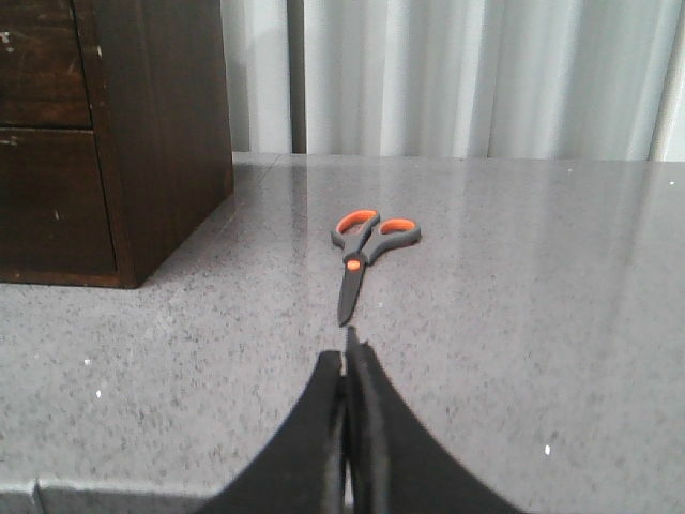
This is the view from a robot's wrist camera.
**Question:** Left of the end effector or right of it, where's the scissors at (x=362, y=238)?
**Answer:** Easy: right.

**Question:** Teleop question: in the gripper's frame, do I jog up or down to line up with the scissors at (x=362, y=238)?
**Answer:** Shift down.

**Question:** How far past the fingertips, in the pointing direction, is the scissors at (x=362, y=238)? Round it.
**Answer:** 33 cm along the approach axis.

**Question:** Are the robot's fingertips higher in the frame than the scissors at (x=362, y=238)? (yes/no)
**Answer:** No.

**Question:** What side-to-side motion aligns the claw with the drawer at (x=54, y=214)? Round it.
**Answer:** It comes to 20 cm to the left.

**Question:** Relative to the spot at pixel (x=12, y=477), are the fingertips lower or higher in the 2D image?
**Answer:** The fingertips are higher in the 2D image.

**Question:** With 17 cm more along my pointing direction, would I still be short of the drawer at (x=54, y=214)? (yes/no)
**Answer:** yes

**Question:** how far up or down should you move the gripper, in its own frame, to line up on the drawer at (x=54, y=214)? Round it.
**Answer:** It's 4 cm down.

